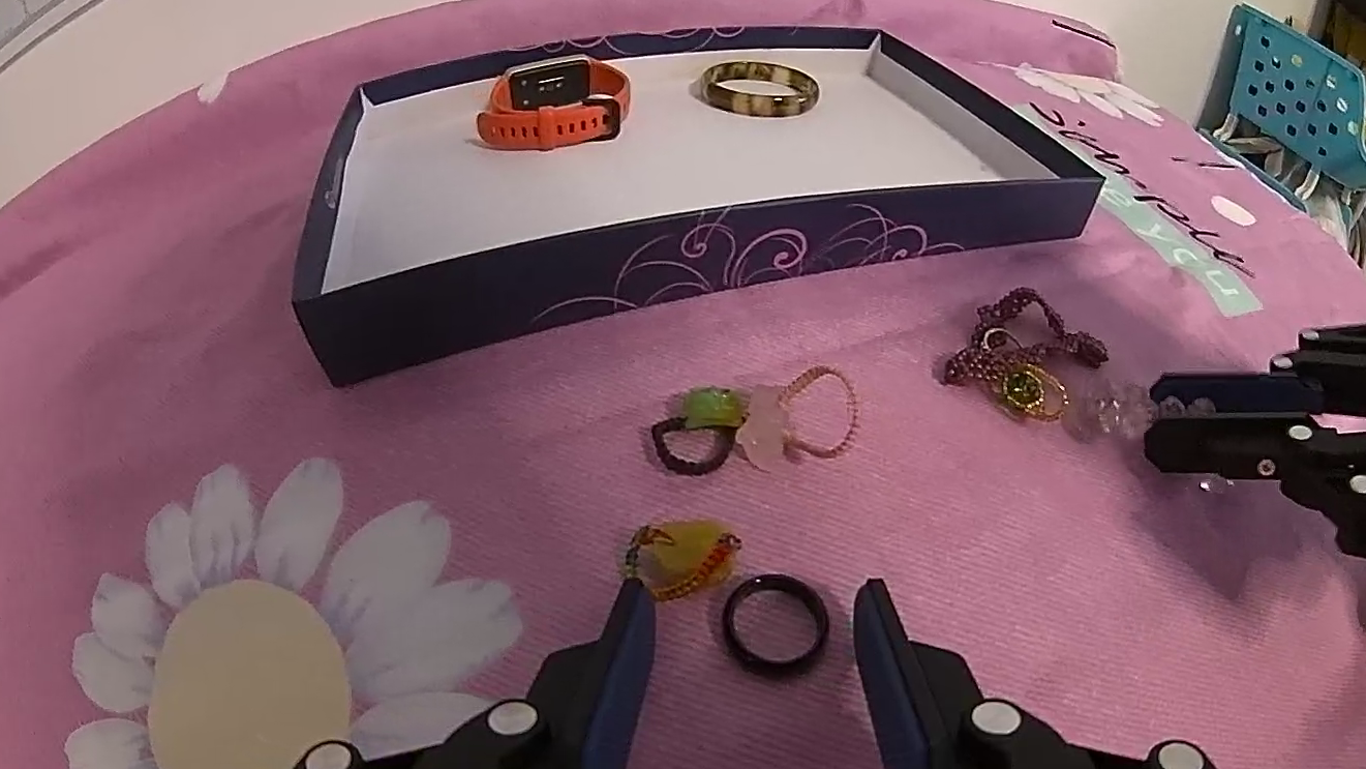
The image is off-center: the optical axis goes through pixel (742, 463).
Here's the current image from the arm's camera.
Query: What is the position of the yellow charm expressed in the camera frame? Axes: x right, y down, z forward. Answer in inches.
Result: (-0.6, 1.0, 5.1)
